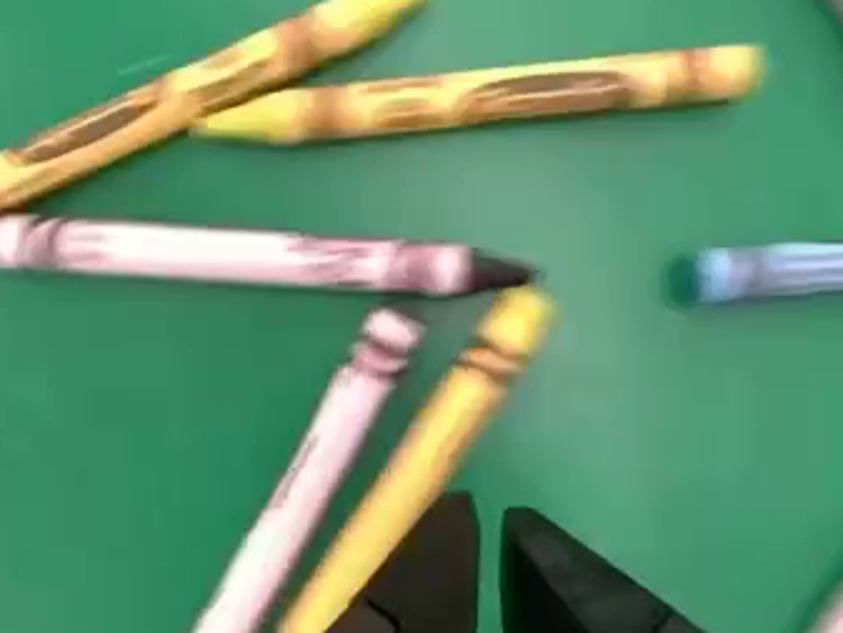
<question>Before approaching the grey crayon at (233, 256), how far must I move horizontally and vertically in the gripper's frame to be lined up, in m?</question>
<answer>left 0.041, up 0.031</answer>
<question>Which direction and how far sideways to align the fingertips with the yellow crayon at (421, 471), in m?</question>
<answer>left 0.010</answer>
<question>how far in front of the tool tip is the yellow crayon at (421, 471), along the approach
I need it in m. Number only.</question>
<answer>0.027</answer>
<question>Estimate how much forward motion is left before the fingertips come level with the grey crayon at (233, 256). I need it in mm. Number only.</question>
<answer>38</answer>
